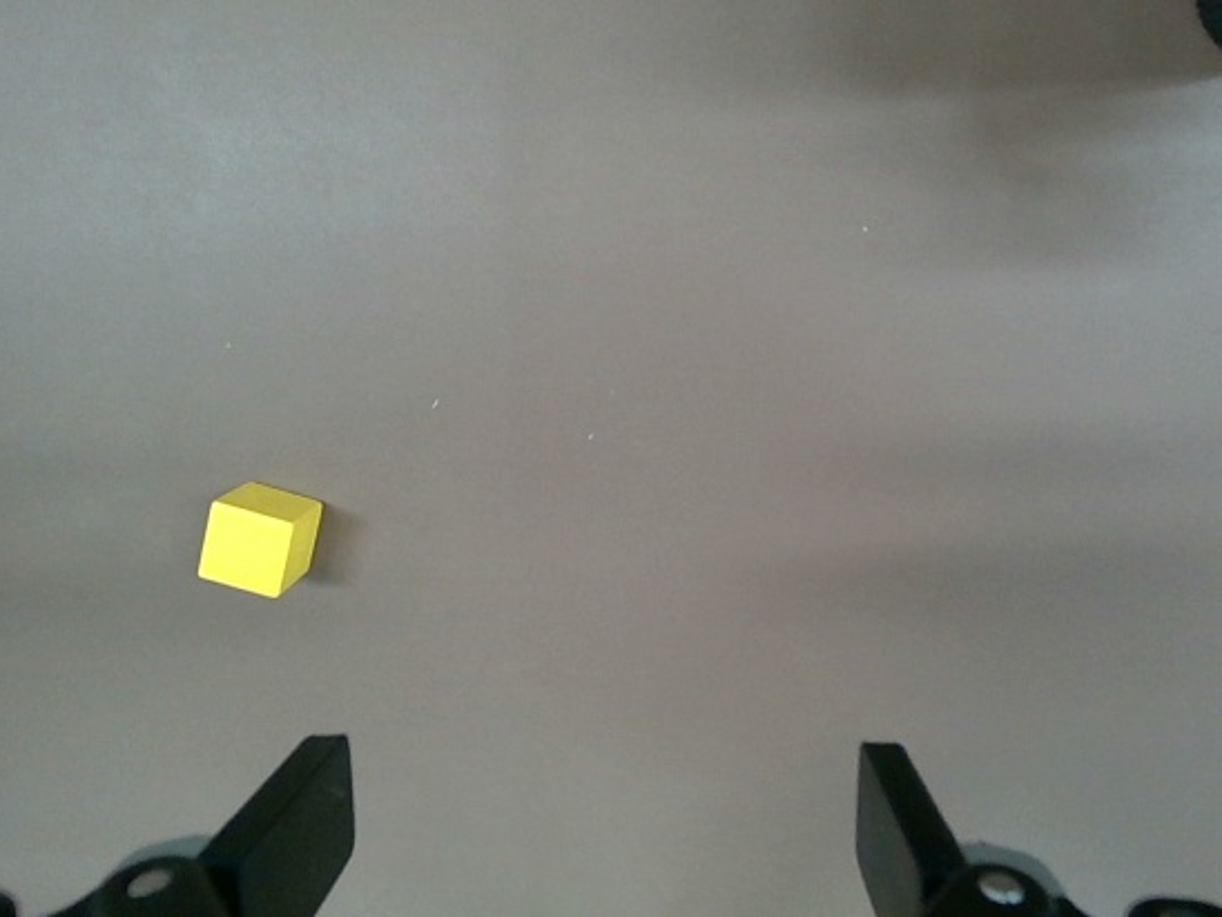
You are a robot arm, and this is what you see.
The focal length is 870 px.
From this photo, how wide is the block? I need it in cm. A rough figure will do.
6 centimeters
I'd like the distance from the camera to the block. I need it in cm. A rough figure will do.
50 centimeters
